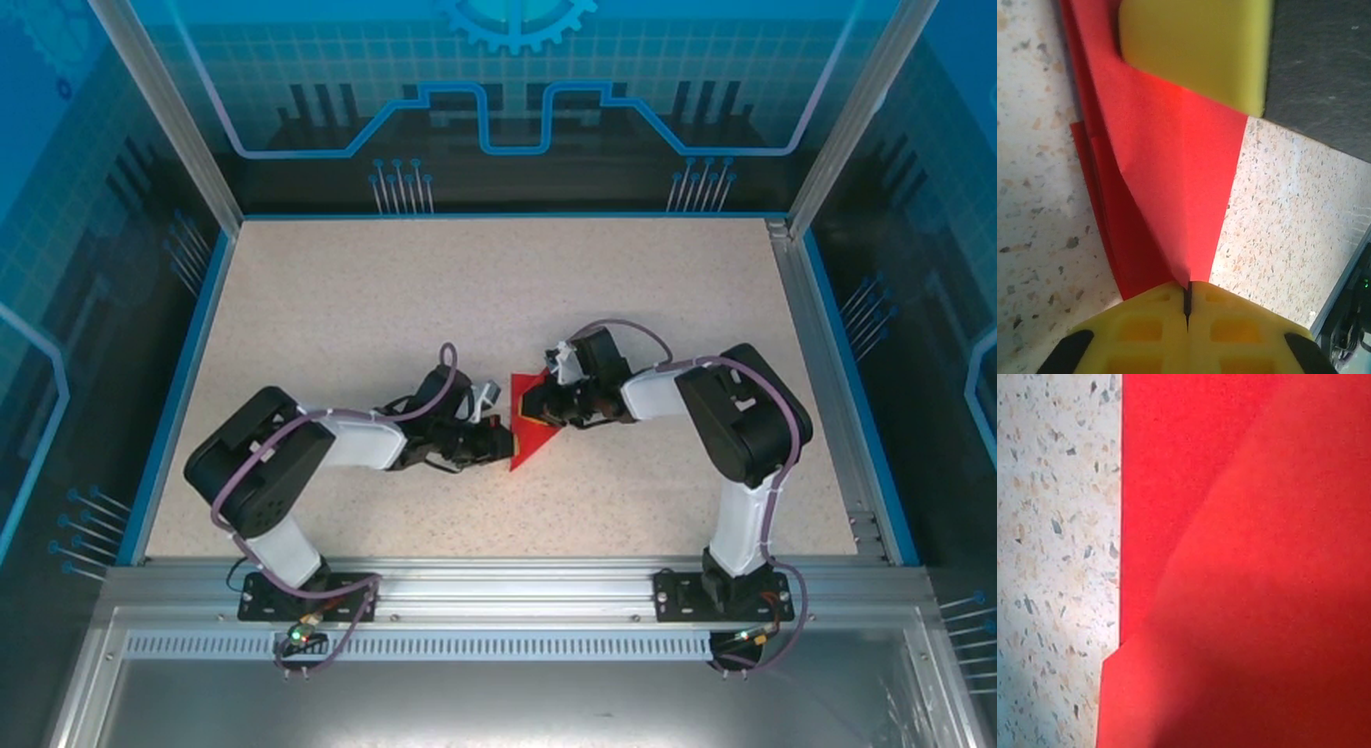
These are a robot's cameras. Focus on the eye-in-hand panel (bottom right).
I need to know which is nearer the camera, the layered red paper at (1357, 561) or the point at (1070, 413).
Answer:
the layered red paper at (1357, 561)
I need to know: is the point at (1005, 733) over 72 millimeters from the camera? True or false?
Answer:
true
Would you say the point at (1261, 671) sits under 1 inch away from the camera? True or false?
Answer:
false
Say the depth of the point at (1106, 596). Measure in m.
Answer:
0.105 meters
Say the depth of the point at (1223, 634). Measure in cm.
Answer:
7.7 centimeters
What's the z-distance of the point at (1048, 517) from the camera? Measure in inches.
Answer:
4.6 inches
